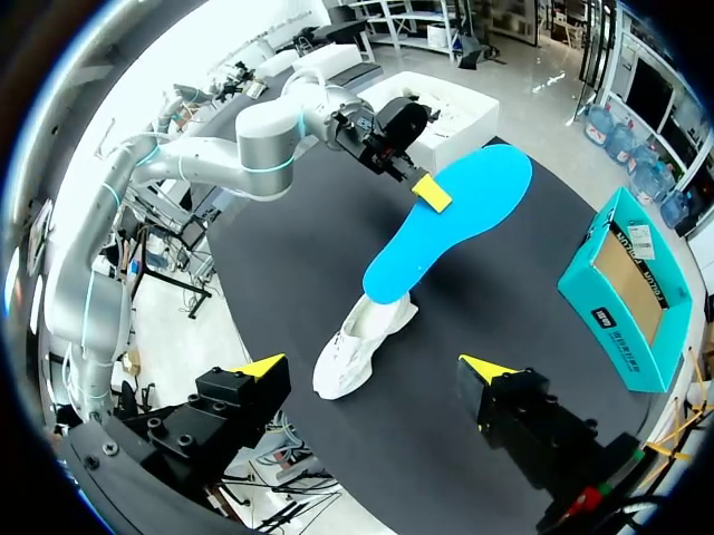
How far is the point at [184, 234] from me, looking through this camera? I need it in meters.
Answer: Estimated at 1.398 m.
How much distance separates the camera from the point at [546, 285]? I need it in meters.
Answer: Approximately 0.421 m.
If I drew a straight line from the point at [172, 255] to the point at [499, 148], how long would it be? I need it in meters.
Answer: Roughly 3.255 m in a straight line.
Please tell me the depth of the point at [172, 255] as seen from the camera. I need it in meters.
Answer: The point at [172, 255] sits about 2.108 m away.
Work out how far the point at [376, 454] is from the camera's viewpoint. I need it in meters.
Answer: 0.405 m from the camera.
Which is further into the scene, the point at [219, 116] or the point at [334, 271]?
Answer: the point at [219, 116]
